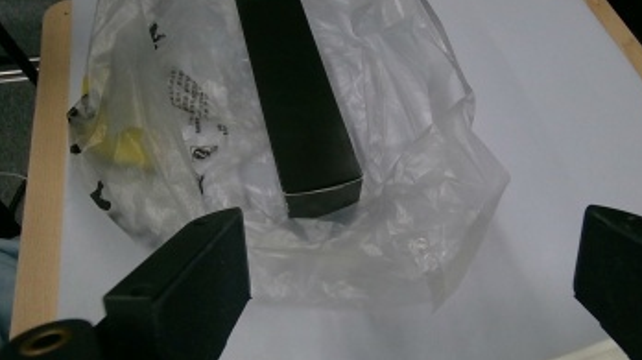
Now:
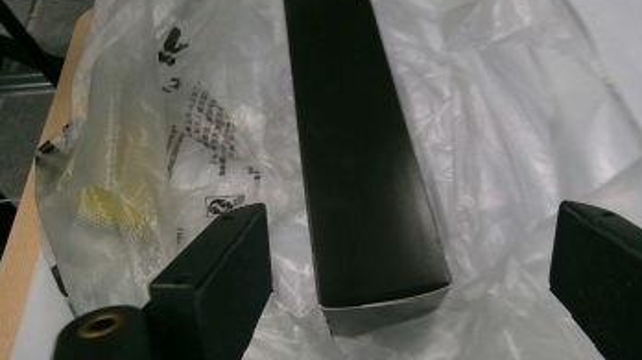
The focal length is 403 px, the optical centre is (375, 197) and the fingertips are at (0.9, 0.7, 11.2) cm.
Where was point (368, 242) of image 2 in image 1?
[311, 156]
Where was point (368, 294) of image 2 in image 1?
[312, 184]
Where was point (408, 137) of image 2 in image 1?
[334, 100]
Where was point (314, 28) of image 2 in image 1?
[261, 21]
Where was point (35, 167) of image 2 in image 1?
[68, 125]
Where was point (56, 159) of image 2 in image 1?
[81, 120]
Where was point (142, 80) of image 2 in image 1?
[148, 60]
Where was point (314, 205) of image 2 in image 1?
[274, 140]
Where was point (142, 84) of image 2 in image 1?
[149, 63]
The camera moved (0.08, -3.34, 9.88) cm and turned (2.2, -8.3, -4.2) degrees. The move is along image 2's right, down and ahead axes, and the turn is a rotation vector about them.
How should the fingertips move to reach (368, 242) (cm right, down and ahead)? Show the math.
Same point in image 1: (311, 156)
Lens distortion: small
With the camera's turn undone = (311, 156) rotated by (-2.2, 8.3, 4.2) degrees = (373, 170)
Shift in y = 170 - 242 = -72 px
Pixels from centre = 170 - 197 = -27 px
Depth = (focal length * move down - pixels from centre * move ahead) / shift = (403 * (-3.34) - (-27) * 9.88) / (-72) = (-1346.02 - (-266.76)) / (-72) = -1079.26 / (-72) = 15.0 cm
Right of the camera = (x - centre x) * depth / focal length = (368 - 375) * 15.0 / 403 = -0.3 cm
Down from the camera = (y - centre y) * depth / focal length = (242 - 197) * 15.0 / 403 = 1.7 cm
From the fingertips = (right, down, depth) - fingertips = (-0.3, 1.7, 15.0) - (0.9, 0.7, 11.2) = (-1.2, 1.0, 3.8) cm
Would the fingertips close on that exact spot? no
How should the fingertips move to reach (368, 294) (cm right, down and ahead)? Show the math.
Same point in image 1: (312, 184)
Lens distortion: small
With the camera's turn undone = (312, 184) rotated by (-2.2, 8.3, 4.2) degrees = (371, 197)
Shift in y = 197 - 294 = -97 px
Pixels from centre = 197 - 197 = 0 px
Depth = (focal length * move down - pixels from centre * move ahead) / shift = (403 * (-3.34) - 0 * 9.88) / (-97) = (-1346.02 - 0) / (-97) = -1346.02 / (-97) = 13.9 cm
Right of the camera = (x - centre x) * depth / focal length = (368 - 375) * 13.9 / 403 = -0.2 cm
Down from the camera = (y - centre y) * depth / focal length = (294 - 197) * 13.9 / 403 = 3.3 cm
From the fingertips = (right, down, depth) - fingertips = (-0.2, 3.3, 13.9) - (0.9, 0.7, 11.2) = (-1.1, 2.6, 2.7) cm
Would the fingertips close on that exact spot? no
